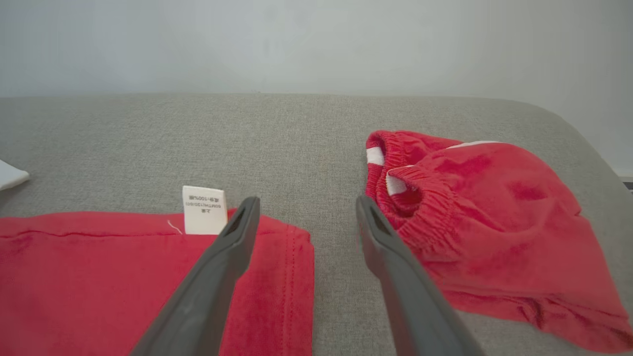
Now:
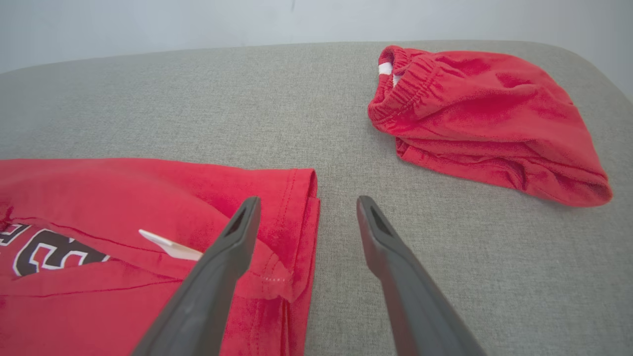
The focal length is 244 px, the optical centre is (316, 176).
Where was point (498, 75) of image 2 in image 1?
[507, 182]
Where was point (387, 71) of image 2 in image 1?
[378, 160]
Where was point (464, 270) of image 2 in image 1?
out of view
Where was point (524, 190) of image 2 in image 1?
[539, 327]
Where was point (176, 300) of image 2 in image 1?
on the gripper
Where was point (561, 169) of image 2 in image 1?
[582, 312]
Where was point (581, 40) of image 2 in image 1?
[557, 91]
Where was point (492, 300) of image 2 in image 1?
out of view
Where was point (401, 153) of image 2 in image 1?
hidden
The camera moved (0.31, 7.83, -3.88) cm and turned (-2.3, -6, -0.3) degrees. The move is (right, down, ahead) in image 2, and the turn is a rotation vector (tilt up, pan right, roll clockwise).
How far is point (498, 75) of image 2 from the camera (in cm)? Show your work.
In image 1: (507, 182)
Lens distortion: small
Without the rotation = (507, 182) rotated by (2.3, 6, 0.3) degrees = (552, 173)
Disparity in y = 173 - 75 = 98 px
Pixels from centre = 173 - 176 = -3 px
Depth = (focal length × move down - pixels from centre × move ahead) / disparity = (244 × 7.83 - (-3) × (-3.88)) / 98 = (1910.52 - 11.64) / 98 = 1898.88 / 98 = 19.4 cm
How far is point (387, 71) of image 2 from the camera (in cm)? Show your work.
In image 1: (378, 160)
Lens distortion: small
Without the rotation = (378, 160) rotated by (2.3, 6, 0.3) degrees = (406, 150)
Disparity in y = 150 - 71 = 79 px
Pixels from centre = 150 - 176 = -26 px
Depth = (focal length × move down - pixels from centre × move ahead) / disparity = (244 × 7.83 - (-26) × (-3.88)) / 79 = (1910.52 - 100.88) / 79 = 1809.64 / 79 = 22.9 cm
